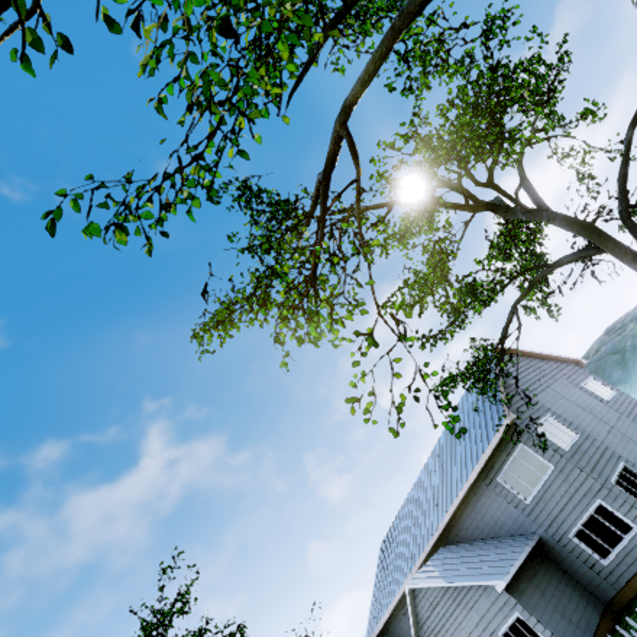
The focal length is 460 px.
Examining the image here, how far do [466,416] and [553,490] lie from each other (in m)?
5.60

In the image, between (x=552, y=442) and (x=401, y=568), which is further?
(x=401, y=568)

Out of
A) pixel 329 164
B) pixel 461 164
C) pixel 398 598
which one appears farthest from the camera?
pixel 398 598

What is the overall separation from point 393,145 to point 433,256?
20.4 ft

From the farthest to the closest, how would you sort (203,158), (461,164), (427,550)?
(427,550)
(461,164)
(203,158)

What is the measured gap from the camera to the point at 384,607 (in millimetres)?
22789

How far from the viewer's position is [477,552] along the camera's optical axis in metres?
17.9

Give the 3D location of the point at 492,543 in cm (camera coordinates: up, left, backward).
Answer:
(-891, -694, -1800)

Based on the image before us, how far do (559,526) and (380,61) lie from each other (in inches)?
652

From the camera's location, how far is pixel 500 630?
50.9 feet

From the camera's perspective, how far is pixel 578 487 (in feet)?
52.5

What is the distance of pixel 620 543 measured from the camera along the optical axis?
50.2ft

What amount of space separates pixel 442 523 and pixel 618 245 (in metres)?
13.3

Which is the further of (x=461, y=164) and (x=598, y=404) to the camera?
(x=598, y=404)

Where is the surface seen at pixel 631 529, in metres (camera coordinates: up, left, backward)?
(-7.04, -10.51, -15.05)

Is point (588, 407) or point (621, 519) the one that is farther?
point (588, 407)

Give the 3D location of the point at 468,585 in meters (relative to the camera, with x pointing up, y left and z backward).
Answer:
(-9.48, -5.35, -16.16)

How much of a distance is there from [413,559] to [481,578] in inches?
241

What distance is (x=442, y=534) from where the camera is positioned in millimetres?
20174

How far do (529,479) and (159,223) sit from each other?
16239mm

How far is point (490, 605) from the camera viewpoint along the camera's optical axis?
15.6 m

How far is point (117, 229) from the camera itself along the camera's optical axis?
22.4ft

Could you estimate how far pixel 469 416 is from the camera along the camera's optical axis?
70.3 ft
